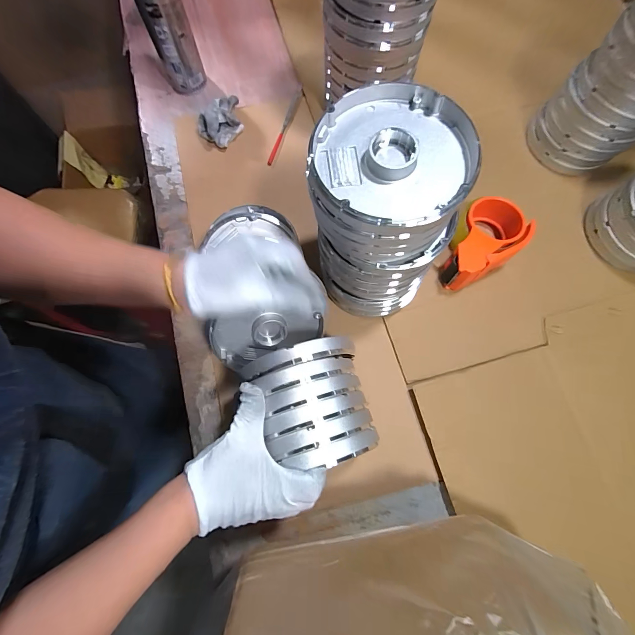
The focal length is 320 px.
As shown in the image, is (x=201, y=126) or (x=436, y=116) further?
(x=201, y=126)

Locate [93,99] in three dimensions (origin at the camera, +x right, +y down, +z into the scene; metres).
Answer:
(-0.657, -0.640, 0.946)

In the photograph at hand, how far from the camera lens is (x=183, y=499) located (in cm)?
25.7

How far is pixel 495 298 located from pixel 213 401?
0.431 m

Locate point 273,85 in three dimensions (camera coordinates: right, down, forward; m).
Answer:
(-0.078, -0.410, 0.569)

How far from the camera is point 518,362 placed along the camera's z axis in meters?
0.474

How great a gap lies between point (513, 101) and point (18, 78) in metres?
1.196

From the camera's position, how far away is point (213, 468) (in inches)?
10.50

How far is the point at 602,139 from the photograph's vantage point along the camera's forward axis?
0.460 meters

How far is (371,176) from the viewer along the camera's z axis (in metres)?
0.273

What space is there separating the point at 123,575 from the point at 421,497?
332 mm

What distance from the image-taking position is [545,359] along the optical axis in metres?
0.464

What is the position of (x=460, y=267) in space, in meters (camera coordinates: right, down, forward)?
(0.188, -0.065, 0.423)

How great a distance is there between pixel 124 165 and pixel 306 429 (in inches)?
44.64

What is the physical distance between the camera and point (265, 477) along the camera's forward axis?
0.278 metres

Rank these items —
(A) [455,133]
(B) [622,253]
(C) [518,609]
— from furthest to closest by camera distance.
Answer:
(B) [622,253]
(A) [455,133]
(C) [518,609]

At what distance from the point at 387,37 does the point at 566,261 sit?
1.328ft

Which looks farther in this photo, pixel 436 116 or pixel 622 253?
pixel 622 253

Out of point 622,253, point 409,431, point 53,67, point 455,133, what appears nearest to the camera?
point 455,133

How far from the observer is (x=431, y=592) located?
0.238 m

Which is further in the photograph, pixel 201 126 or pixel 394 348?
pixel 201 126

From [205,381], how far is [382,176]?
34.3 centimetres

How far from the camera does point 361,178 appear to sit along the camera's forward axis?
10.81 inches
